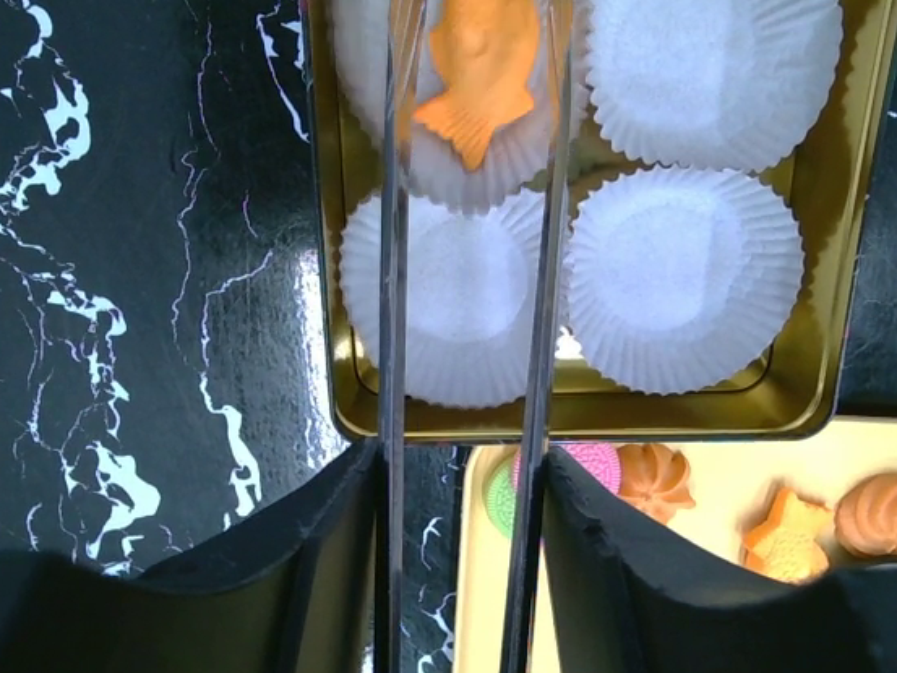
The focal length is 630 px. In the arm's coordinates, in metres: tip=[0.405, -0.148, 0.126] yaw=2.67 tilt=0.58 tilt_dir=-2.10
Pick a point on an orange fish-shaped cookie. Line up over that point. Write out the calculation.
Orange fish-shaped cookie: pixel (485, 38)
Going straight down, the gripper lands at: (457, 361)
Offset right in the picture ≈ 0.009 m
Offset up in the picture ≈ 0.107 m
Picture right, in the arm's axes = (cos(yaw), sin(yaw)) = (cos(2.67), sin(2.67)) = (-0.891, 0.454)
Picture up, in the arm's axes = (-sin(yaw), cos(yaw)) = (-0.454, -0.891)
Move = offset right × picture right + offset up × picture up = 0.009 × (-0.891, 0.454) + 0.107 × (-0.454, -0.891) = (-0.057, -0.091) m
New position = tip + move = (0.405, -0.148) + (-0.057, -0.091) = (0.348, -0.239) m
Length of the move = √((-0.057)² + (-0.091)²) = 0.107 m
Lined up before the move (within 0.02 m)? 0.107 ≥ 0.02, so no
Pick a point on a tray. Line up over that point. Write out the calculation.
Tray: pixel (781, 398)
Going straight down, the gripper lands at: (457, 361)
Offset right in the picture ≈ 0.119 m
Offset up in the picture ≈ -0.012 m
Picture right, in the arm's axes = (cos(yaw), sin(yaw)) = (cos(2.67), sin(2.67)) = (-0.891, 0.454)
Picture up, in the arm's axes = (-sin(yaw), cos(yaw)) = (-0.454, -0.891)
Move = offset right × picture right + offset up × picture up = 0.119 × (-0.891, 0.454) + (-0.012) × (-0.454, -0.891) = (-0.101, 0.065) m
New position = tip + move = (0.405, -0.148) + (-0.101, 0.065) = (0.304, -0.083) m
Length of the move = √((-0.101)² + 0.065²) = 0.120 m
Lined up before the move (within 0.02 m)? 0.120 ≥ 0.02, so no
